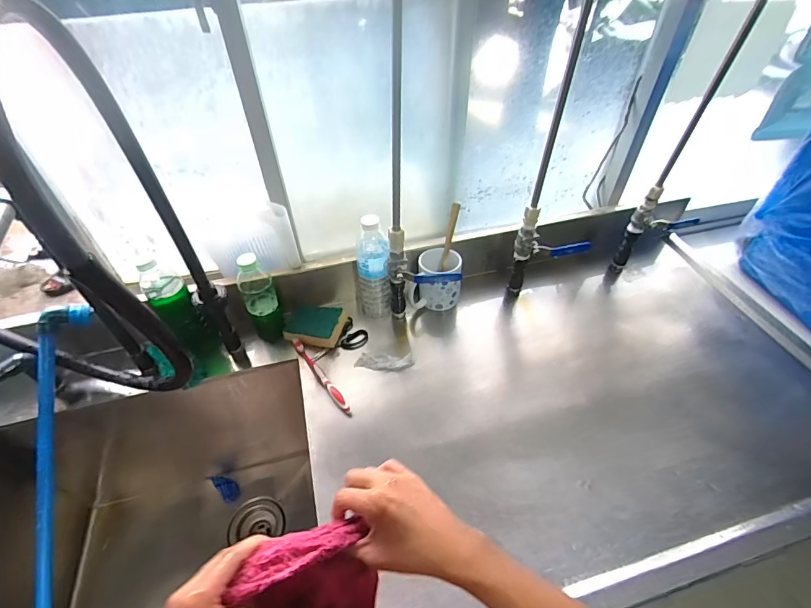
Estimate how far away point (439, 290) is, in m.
0.772
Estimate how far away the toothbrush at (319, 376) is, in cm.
73.1
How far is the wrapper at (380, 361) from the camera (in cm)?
75.3
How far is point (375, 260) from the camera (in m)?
0.743
